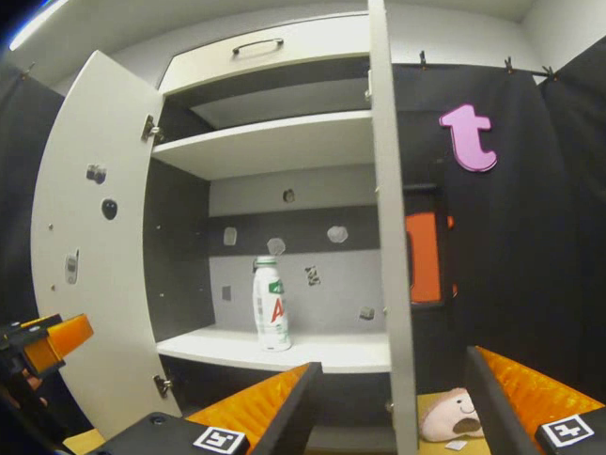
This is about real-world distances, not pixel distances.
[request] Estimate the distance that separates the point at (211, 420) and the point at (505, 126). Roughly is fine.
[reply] 112 cm.
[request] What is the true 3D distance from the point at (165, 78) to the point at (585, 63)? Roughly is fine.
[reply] 131 cm.
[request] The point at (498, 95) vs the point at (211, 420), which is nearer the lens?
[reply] The point at (211, 420).
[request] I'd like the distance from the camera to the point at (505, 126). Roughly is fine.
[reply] 80 cm.
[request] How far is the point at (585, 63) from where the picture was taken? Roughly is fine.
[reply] 53 cm.
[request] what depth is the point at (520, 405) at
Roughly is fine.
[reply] 7 cm.
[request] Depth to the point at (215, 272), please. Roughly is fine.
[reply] 86 cm.
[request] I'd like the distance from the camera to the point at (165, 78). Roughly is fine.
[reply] 58 cm.
